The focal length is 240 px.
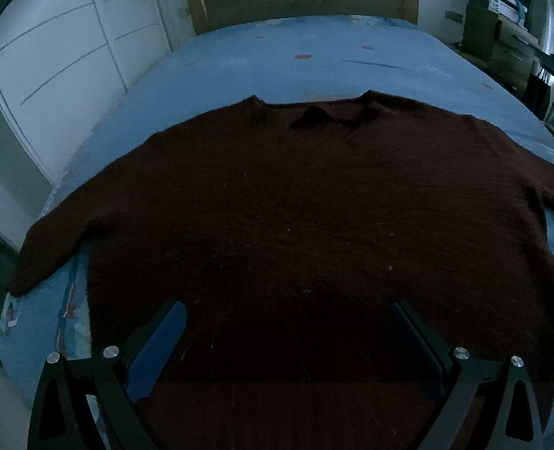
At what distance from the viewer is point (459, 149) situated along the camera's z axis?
0.738 feet

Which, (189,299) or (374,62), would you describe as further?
(374,62)

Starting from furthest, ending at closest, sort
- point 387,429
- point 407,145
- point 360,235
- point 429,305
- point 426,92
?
point 426,92 → point 407,145 → point 360,235 → point 429,305 → point 387,429

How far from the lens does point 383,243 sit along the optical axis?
18.0 centimetres

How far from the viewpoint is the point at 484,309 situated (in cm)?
13.1

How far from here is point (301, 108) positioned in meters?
0.303

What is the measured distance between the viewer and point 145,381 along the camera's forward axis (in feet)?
0.214

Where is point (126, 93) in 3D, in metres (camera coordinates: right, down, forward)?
(-0.548, -0.478, 0.661)

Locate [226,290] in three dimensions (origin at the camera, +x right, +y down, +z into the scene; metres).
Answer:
(-0.038, 0.049, 0.173)

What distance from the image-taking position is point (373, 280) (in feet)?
0.531

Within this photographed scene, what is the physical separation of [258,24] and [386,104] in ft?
4.453

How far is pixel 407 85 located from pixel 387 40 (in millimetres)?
538

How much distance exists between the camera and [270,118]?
29.3 centimetres

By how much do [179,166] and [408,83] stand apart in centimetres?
48.7

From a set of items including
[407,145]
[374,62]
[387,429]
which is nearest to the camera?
[387,429]

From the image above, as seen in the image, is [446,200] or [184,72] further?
[184,72]

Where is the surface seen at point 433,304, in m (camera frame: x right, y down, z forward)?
(0.113, 0.058, 0.144)

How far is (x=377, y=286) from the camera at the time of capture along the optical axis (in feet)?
0.521

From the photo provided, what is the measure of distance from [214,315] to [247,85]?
46.6 cm

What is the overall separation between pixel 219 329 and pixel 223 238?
7.6 centimetres

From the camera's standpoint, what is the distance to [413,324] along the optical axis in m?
0.083

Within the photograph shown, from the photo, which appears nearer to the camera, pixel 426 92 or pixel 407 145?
pixel 407 145

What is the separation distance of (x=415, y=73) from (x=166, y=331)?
0.685 meters
